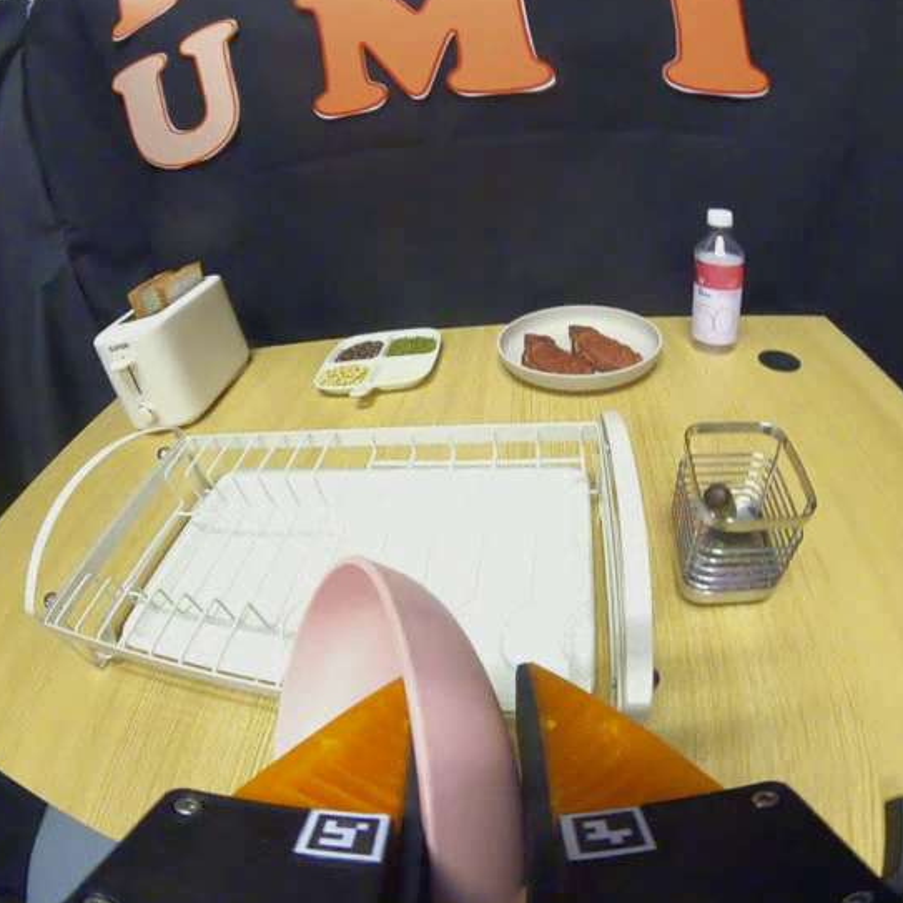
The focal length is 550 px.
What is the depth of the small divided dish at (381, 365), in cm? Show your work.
Actual span ≈ 15.5 cm
Edges: (318, 373), (439, 355)
Apparent span = sqrt((439 - 318)^2 + (373 - 355)^2) = 122 px
Distance from the camera = focal length * actual span / apparent span = 550 * 15.5 / 122 = 69.9 cm
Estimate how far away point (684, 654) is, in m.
0.29
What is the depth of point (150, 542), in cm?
43.4
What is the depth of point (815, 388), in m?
0.50
